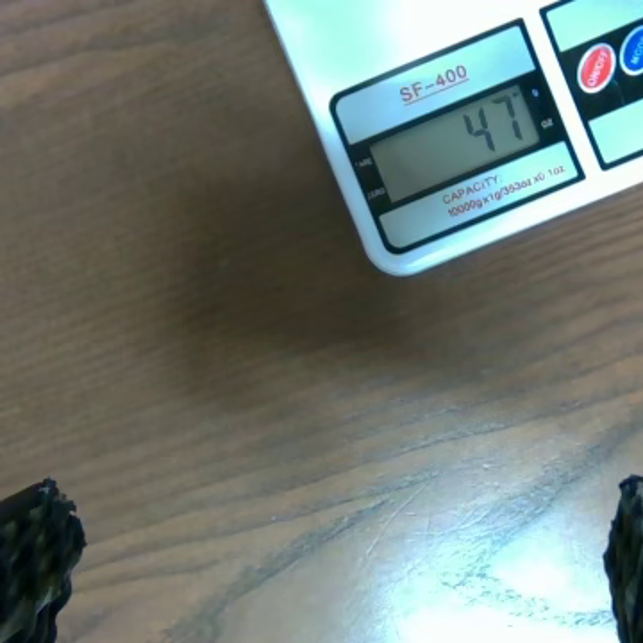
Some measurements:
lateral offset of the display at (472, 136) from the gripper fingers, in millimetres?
Right by 42 millimetres
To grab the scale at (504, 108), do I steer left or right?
Right
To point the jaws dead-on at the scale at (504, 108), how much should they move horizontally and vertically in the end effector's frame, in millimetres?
Right by 52 millimetres, up by 52 millimetres
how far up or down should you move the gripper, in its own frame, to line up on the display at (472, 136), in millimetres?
Up by 44 millimetres
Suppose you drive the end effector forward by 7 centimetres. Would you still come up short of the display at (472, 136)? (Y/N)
Y
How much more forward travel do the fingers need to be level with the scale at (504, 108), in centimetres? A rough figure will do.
12 centimetres
